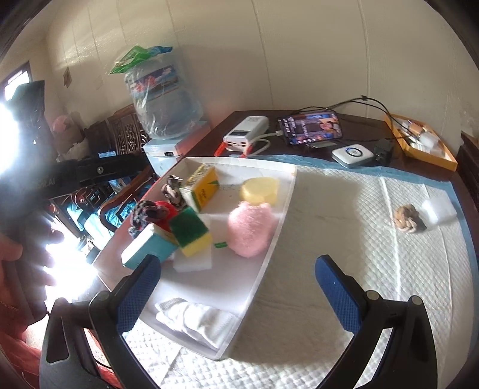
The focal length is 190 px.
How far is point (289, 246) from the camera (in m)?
0.24
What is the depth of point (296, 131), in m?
0.39
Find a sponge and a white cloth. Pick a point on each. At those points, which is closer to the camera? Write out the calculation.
Sponge: at (190, 231), depth ≈ 22.7 cm
White cloth: at (208, 324), depth ≈ 15.2 cm
Compare the depths: 15.2 < 22.7
Answer: white cloth
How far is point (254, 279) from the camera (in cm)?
21.4
